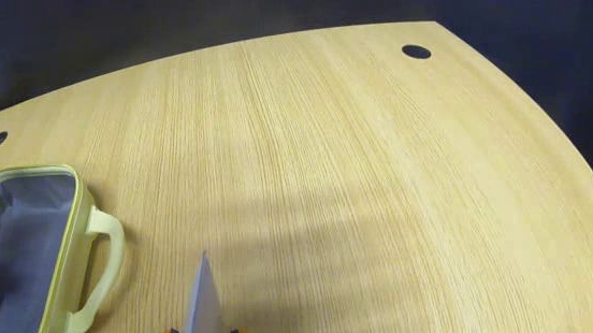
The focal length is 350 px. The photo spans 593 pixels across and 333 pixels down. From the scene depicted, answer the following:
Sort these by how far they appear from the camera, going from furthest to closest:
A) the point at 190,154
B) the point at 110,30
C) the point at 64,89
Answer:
the point at 64,89, the point at 110,30, the point at 190,154

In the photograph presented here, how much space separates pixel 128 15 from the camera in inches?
20.13

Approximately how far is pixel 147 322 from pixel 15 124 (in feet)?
1.908

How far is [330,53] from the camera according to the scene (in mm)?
614

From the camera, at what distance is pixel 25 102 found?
23.27 inches

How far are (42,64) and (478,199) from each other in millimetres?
789

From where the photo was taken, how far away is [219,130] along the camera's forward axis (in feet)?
1.582

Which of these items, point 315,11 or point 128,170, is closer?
point 128,170

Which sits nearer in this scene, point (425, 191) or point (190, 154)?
point (425, 191)

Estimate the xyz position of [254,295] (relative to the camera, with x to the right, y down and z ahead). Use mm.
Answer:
(-35, 141, 312)

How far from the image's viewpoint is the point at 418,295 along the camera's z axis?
30.6 centimetres

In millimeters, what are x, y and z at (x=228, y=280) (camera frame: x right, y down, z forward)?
(-64, 129, 323)

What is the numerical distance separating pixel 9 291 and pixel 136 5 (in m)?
0.549

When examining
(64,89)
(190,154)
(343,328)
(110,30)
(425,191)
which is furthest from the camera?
(64,89)

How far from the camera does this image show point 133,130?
49.2 centimetres

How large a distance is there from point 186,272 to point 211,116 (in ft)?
0.902

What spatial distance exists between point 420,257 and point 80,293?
349 mm

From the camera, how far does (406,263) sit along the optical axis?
1.095ft

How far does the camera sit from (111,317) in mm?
285

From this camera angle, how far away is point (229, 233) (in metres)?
0.364

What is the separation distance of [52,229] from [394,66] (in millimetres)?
609

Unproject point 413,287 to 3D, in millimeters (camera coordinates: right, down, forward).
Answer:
(124, 129, 313)

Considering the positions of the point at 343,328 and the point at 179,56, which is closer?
the point at 343,328
